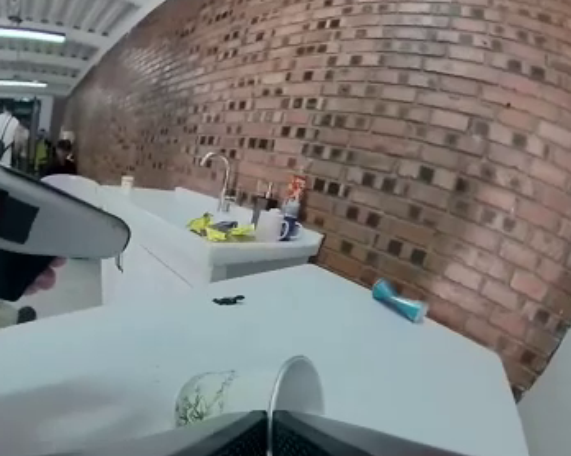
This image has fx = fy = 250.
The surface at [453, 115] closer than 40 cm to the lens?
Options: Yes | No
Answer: No
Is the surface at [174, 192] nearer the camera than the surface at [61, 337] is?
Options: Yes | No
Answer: No
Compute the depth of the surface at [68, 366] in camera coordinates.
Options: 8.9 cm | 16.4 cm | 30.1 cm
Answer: 16.4 cm
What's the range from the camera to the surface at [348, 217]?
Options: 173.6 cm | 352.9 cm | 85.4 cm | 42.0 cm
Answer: 85.4 cm
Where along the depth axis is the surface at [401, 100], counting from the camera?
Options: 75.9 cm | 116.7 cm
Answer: 75.9 cm
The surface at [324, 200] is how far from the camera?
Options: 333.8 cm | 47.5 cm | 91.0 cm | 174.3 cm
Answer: 91.0 cm
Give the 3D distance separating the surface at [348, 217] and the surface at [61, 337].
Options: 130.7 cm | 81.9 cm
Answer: 81.9 cm
